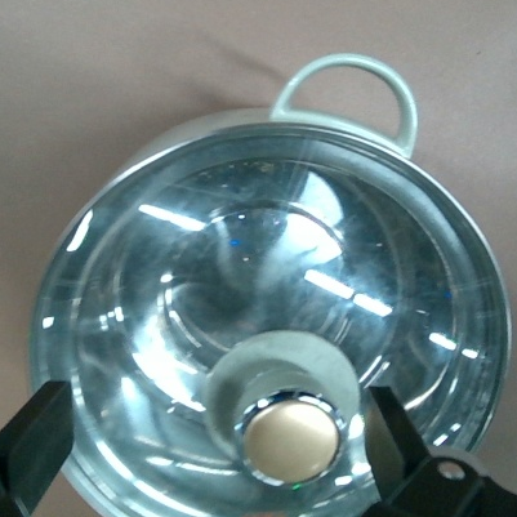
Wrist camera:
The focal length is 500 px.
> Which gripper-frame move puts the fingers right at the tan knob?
right 2.5 centimetres; down 2.0 centimetres; forward 2.1 centimetres
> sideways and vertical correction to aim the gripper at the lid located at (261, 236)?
right 1.6 centimetres; up 3.9 centimetres
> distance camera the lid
roughly 32.5 centimetres
